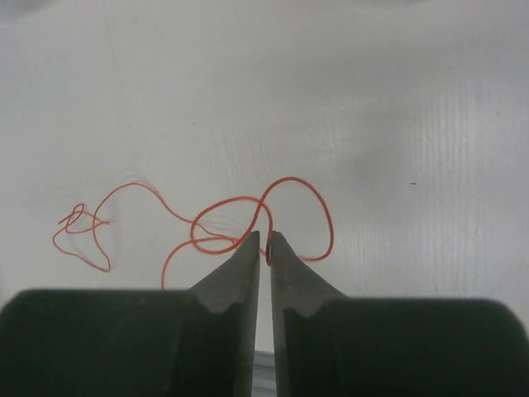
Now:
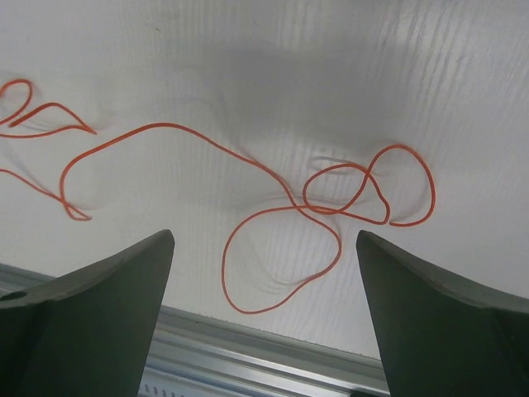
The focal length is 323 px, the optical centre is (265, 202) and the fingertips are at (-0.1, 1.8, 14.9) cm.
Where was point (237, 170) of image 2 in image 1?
[168, 217]
